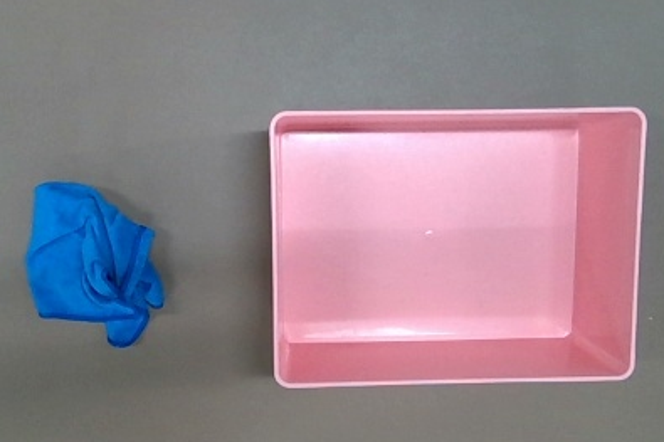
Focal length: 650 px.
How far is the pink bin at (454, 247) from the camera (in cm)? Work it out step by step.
Real size ~ 33.0 cm
Edge pixels: (274, 249), (637, 245)
Size in pixels = sqrt((637 - 274)**2 + (249 - 245)**2) = 363 px
Distance = focal length * real size / size in pixels = 650 * 33.0 / 363 = 59.1 cm
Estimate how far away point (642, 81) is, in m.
0.63
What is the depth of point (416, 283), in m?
0.66
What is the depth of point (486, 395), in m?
0.67
